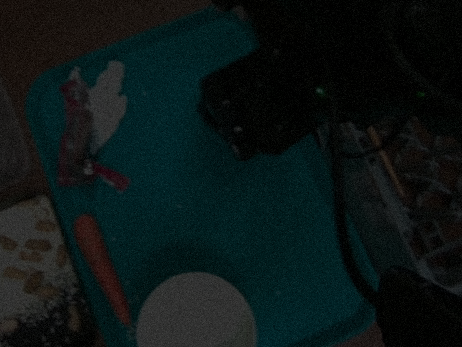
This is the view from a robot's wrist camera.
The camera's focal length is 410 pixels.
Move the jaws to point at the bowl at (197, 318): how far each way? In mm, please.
right by 12 / down by 280
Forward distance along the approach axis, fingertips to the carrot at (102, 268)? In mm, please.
265
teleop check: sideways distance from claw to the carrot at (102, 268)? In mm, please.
left by 92
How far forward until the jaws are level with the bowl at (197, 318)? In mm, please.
223
